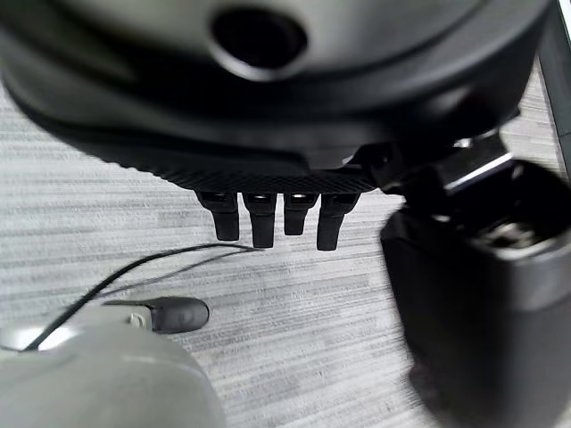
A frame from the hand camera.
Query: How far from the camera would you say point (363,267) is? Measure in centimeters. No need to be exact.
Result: about 71 cm
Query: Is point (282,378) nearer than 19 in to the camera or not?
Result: no
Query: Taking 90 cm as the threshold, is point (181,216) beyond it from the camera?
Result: no
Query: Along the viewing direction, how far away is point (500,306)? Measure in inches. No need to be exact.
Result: about 3 in
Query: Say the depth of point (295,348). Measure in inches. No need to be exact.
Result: about 25 in
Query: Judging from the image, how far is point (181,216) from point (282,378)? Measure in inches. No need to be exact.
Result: about 17 in
